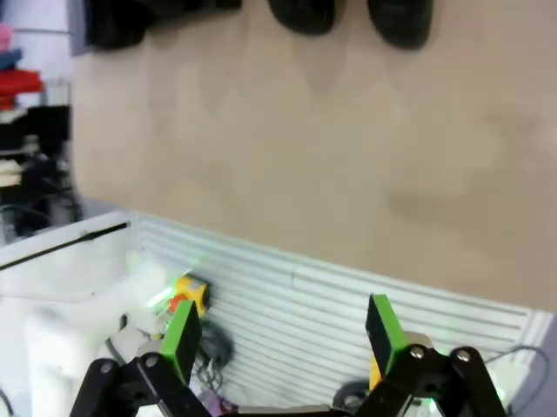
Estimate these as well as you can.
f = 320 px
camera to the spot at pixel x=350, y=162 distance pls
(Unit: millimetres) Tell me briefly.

The spot at pixel x=350, y=162 lies at roughly 393 millimetres from the camera.

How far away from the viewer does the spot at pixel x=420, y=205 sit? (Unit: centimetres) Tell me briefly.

The range from the camera to the spot at pixel x=420, y=205 is 36.3 centimetres.

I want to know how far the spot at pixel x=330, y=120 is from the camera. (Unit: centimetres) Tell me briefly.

The distance from the camera to the spot at pixel x=330, y=120 is 39.3 centimetres.

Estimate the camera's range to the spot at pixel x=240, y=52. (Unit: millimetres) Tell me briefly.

The distance from the camera to the spot at pixel x=240, y=52 is 428 millimetres.

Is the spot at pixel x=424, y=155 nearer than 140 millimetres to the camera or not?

No

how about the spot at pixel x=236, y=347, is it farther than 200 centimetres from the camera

No

